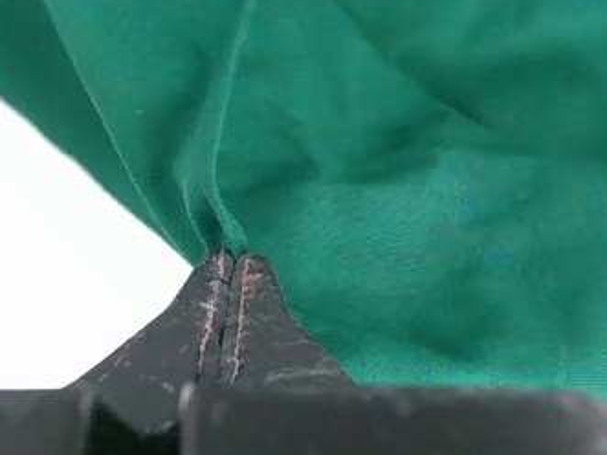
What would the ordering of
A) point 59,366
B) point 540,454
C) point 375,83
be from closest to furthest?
point 540,454 < point 375,83 < point 59,366

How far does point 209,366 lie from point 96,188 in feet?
0.681

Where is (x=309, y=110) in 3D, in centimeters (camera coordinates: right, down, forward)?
(0.2, -4.3, 26.4)

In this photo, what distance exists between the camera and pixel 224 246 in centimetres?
21.6

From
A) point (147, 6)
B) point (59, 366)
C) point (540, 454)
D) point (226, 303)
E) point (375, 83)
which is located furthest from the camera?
point (59, 366)

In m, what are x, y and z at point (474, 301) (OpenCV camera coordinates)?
(0.058, 0.025, 0.253)

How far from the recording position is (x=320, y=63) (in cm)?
26.6

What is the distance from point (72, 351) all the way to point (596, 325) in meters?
0.201

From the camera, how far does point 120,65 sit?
0.238 meters

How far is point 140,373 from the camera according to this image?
8.4cm

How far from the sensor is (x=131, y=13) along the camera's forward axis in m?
0.242

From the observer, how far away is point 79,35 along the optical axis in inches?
9.22

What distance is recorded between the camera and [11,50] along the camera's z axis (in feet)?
0.863

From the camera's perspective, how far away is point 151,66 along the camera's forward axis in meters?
0.243

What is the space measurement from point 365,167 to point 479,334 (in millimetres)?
70

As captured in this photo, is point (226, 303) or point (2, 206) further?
point (2, 206)

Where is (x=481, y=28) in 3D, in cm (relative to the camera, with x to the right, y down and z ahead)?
(6.8, -7.6, 27.6)

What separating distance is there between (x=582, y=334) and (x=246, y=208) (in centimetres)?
12.0

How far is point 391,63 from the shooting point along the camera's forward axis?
0.904 ft

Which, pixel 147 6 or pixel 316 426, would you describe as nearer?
pixel 316 426

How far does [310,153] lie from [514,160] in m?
0.077

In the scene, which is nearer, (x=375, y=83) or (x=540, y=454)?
(x=540, y=454)

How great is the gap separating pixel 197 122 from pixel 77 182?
6.6cm
